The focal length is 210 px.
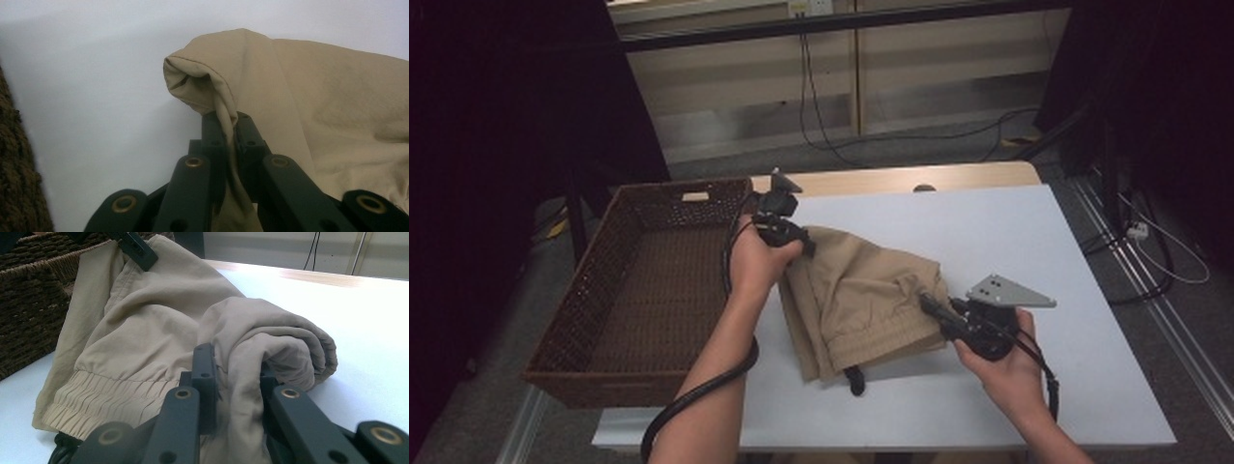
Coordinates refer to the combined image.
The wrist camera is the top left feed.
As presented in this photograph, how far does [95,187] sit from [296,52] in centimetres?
21.9

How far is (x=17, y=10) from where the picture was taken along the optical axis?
7.15 inches

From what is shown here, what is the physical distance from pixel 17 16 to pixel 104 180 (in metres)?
0.16

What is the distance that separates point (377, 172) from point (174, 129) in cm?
19.4

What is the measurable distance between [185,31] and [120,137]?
124 mm

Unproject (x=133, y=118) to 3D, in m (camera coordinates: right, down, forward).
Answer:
(-0.065, 0.002, 0.190)

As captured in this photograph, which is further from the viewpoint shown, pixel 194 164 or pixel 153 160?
pixel 153 160

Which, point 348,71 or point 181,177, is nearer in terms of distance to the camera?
point 181,177

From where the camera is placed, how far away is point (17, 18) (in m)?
0.18

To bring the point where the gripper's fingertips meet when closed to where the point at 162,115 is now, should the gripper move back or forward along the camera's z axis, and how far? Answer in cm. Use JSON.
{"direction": "forward", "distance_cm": 8.3}

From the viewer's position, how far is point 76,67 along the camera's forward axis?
18.6 centimetres

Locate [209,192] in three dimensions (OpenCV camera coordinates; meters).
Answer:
(0.001, 0.021, 0.058)

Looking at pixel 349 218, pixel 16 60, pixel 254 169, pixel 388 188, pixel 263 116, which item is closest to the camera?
pixel 349 218

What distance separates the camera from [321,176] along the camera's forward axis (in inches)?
7.32

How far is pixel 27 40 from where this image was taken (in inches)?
7.08

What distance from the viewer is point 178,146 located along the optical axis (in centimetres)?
19.5

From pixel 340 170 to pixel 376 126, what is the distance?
52mm

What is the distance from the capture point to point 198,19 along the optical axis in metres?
0.22

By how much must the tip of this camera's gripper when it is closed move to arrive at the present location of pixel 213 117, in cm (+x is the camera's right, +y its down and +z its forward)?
(-0.5, -0.7, -1.2)

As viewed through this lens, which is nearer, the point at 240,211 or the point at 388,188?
the point at 240,211

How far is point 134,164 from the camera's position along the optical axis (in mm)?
184

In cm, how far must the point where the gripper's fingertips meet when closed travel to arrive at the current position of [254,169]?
3.7

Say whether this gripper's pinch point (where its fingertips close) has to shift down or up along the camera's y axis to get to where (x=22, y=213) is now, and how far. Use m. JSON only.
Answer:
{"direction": "down", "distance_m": 0.054}

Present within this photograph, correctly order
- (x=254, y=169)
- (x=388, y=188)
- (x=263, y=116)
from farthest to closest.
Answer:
(x=388, y=188), (x=263, y=116), (x=254, y=169)

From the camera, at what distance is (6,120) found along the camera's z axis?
14.8cm

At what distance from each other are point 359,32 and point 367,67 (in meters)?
0.12

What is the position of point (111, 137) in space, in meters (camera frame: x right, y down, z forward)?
(-0.082, 0.019, 0.183)
